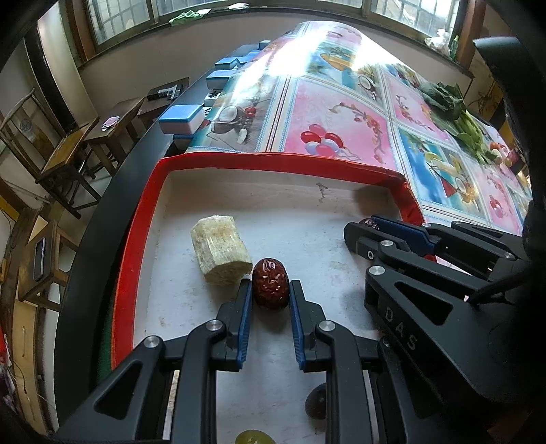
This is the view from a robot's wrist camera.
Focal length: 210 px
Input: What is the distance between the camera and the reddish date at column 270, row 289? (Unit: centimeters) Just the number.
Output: 11.3
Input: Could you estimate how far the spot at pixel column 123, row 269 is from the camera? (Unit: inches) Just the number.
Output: 4.1
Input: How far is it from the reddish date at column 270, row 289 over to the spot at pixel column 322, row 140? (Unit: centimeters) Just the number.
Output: 15.3
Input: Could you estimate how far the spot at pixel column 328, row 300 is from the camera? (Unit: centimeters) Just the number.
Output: 12.9
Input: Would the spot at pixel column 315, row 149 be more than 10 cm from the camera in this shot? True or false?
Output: true
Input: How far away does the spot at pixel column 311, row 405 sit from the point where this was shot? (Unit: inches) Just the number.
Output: 3.3
